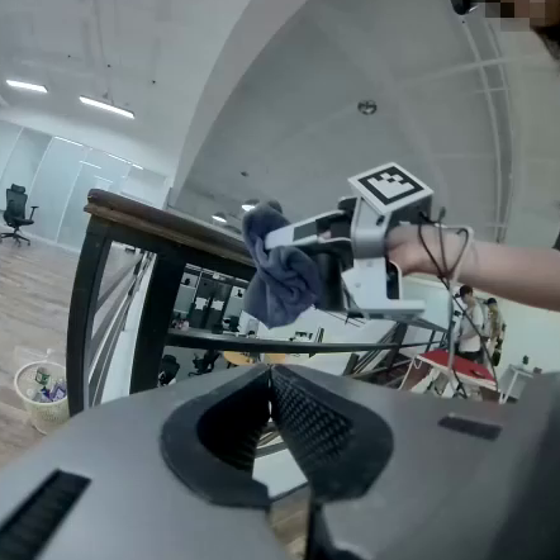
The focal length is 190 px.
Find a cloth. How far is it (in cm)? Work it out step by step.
Pixel: (281, 276)
Edge pixels: (243, 217), (297, 317)
Apparent size = √((297 - 243)² + (317 - 217)²) = 114 px
Physical size ≈ 13.6 cm
Depth = focal length × physical size / apparent size = 190 × 13.6 / 114 = 22.7 cm
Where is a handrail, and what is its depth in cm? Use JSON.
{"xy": [164, 217], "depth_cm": 34.5}
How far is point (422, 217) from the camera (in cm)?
17.8
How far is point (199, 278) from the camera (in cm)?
831.5
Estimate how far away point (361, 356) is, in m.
4.080
